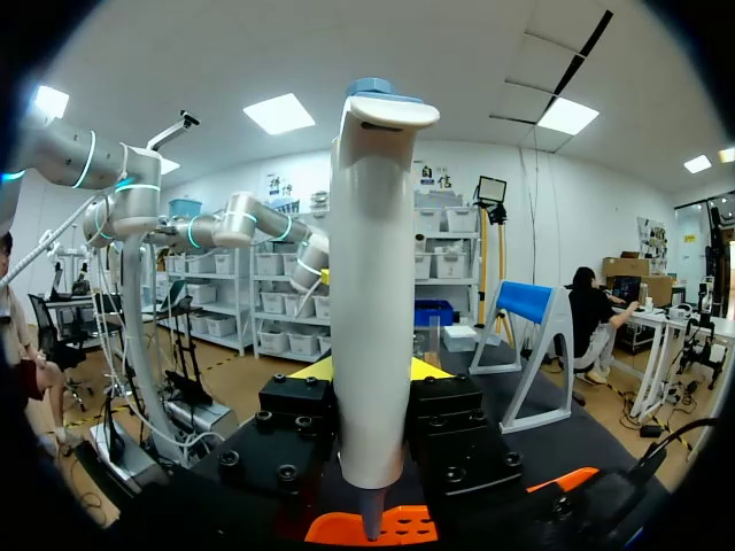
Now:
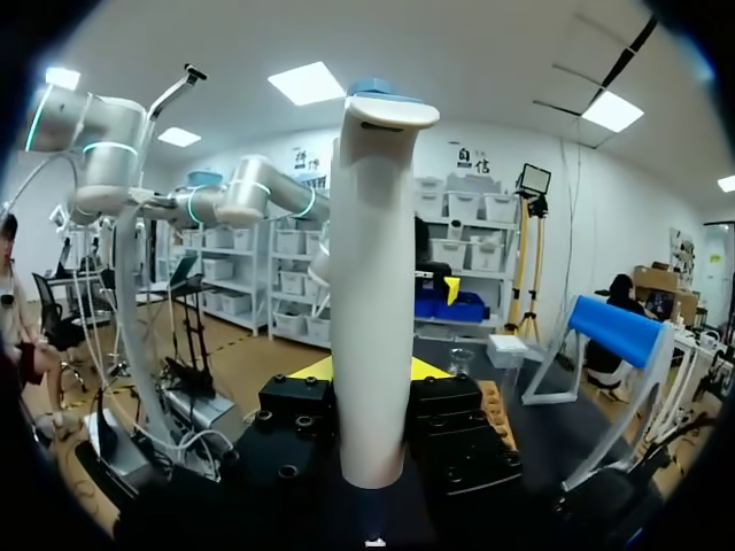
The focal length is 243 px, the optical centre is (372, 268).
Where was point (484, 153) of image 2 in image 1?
[445, 169]
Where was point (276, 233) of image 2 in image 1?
[255, 257]
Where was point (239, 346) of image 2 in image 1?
[227, 365]
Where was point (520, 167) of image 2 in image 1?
[477, 179]
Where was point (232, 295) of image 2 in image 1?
[217, 318]
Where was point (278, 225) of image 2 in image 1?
[257, 249]
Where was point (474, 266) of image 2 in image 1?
[440, 275]
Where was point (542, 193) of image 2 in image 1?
[499, 201]
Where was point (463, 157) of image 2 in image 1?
[426, 175]
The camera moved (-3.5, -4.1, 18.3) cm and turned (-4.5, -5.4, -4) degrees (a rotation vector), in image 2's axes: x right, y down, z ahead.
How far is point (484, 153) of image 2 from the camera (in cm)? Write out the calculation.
Same point in image 1: (445, 169)
Lens distortion: too large to triangulate
Estimated depth ~ 223.9 cm
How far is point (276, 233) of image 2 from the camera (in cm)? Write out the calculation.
Same point in image 1: (255, 257)
Lens distortion: too large to triangulate
Estimated depth ~ 240.8 cm
